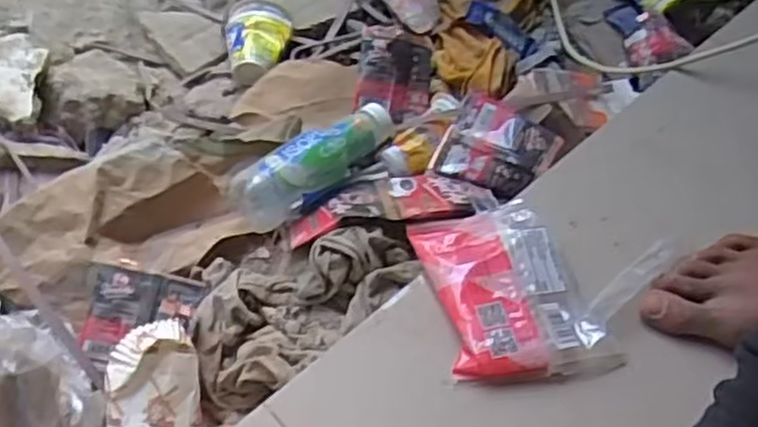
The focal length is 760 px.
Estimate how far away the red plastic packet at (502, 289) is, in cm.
62.0
